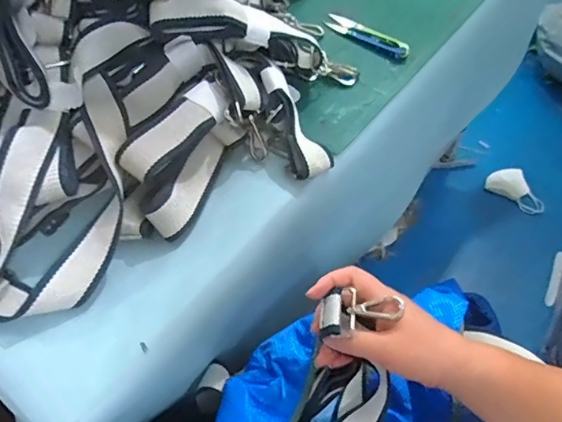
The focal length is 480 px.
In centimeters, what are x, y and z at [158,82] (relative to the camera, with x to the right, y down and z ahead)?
(-11.5, -12.1, 45.6)

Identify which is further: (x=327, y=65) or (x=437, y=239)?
(x=437, y=239)

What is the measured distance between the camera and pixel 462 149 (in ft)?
4.507

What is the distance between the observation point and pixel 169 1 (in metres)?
0.439

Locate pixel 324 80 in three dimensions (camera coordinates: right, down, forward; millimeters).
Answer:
(49, -144, 529)

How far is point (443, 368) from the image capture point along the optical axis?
1.215 feet

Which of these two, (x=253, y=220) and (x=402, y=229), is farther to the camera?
(x=402, y=229)

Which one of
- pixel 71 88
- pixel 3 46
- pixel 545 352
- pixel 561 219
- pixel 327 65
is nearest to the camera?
pixel 3 46

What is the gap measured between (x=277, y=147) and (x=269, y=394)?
0.237 meters

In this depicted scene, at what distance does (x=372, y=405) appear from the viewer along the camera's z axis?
41.6cm

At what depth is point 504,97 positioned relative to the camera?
1.499 metres

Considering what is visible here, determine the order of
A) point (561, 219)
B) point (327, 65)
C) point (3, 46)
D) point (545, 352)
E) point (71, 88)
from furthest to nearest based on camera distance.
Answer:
point (561, 219), point (545, 352), point (327, 65), point (71, 88), point (3, 46)

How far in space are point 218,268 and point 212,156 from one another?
0.116m

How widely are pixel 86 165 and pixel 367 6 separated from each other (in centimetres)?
39.0

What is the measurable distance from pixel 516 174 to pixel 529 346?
477mm

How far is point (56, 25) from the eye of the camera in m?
0.444

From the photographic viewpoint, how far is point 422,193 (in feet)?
3.926

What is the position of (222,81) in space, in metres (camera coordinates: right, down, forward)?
(-0.055, -0.122, 0.454)

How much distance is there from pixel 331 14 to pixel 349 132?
0.206 metres

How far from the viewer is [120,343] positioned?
0.370 meters

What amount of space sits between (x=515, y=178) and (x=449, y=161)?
18.4 cm

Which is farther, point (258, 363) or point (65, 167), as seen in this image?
point (258, 363)

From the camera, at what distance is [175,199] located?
425 millimetres
